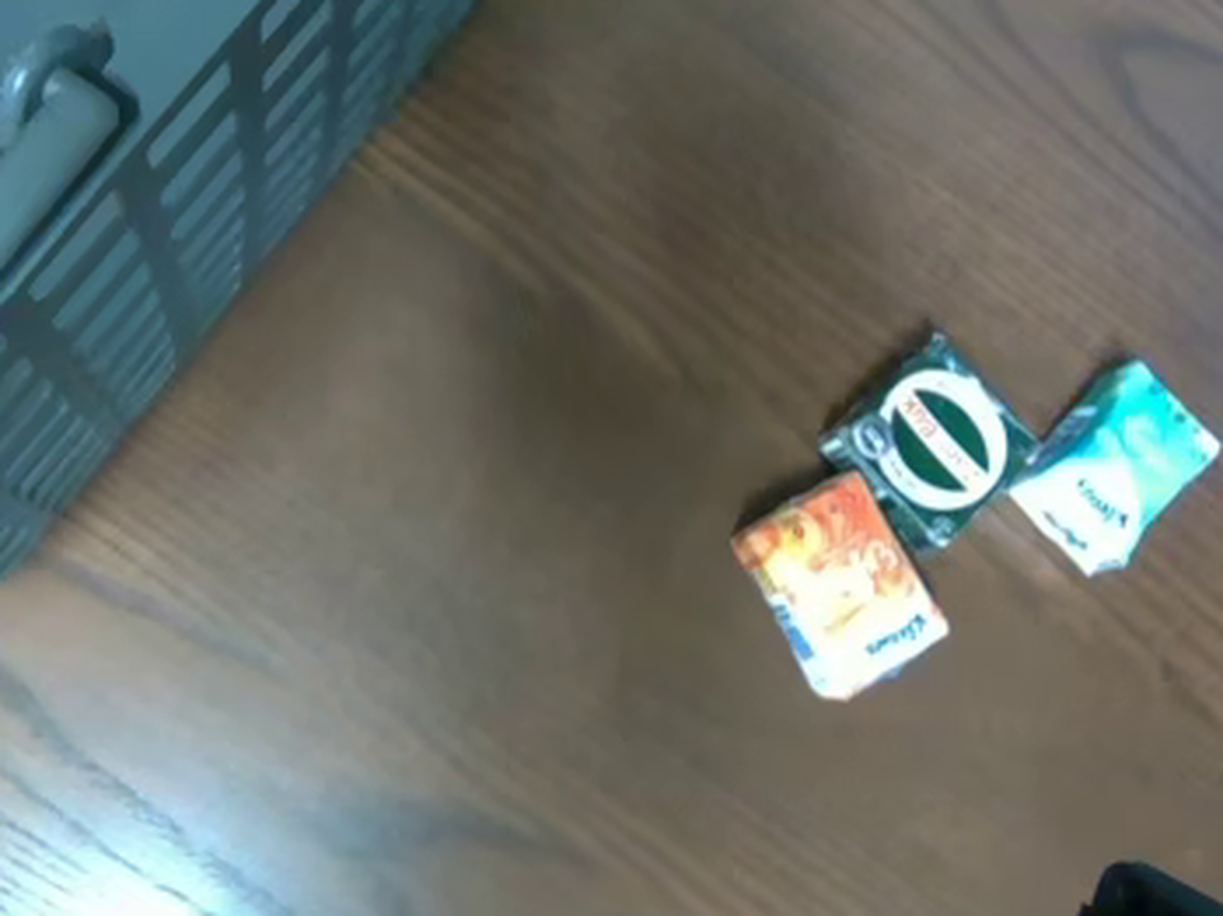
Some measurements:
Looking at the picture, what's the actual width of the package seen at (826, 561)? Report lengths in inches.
Approximately 2.1 inches.
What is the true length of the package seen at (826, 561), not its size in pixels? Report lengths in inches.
Approximately 3.0 inches.
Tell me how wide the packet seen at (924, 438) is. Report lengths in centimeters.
Approximately 6.2 centimeters.
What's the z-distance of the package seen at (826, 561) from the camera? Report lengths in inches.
Approximately 16.9 inches.
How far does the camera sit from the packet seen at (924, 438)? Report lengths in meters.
Approximately 0.449 meters.
